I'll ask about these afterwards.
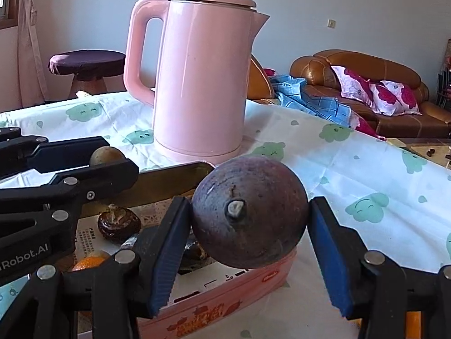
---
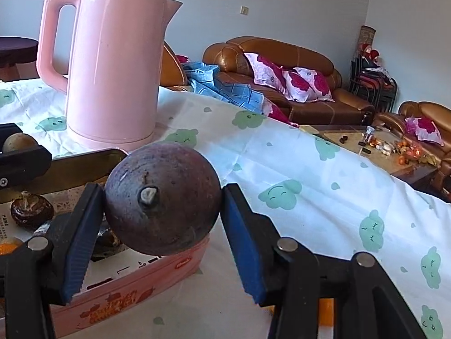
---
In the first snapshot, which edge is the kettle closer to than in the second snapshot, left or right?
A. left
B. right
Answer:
B
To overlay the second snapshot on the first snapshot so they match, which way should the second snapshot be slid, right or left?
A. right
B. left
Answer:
A
